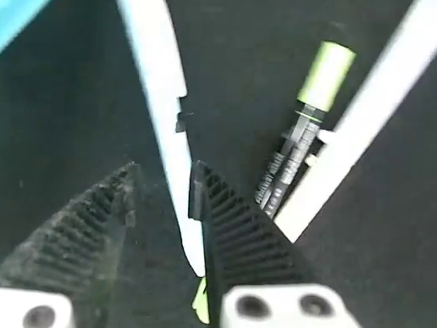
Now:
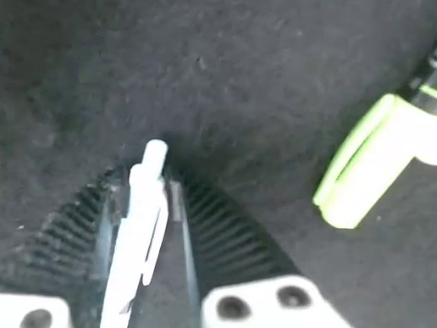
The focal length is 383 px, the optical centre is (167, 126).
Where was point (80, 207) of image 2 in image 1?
on the gripper
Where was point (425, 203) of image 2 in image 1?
hidden
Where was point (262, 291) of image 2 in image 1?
on the gripper
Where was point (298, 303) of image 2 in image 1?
on the gripper
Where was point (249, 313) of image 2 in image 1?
on the gripper
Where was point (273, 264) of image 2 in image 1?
on the gripper
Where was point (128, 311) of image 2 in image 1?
out of view
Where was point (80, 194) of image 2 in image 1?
on the gripper
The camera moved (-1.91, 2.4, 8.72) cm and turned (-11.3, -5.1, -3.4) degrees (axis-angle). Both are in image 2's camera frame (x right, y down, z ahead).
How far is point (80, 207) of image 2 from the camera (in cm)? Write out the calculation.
In image 1: it moves with the camera, so can't triangulate
Depth by eye ~ 10.7 cm
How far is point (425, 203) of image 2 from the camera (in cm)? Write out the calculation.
In image 1: hidden, so can't triangulate
Depth by eye ~ 12.0 cm
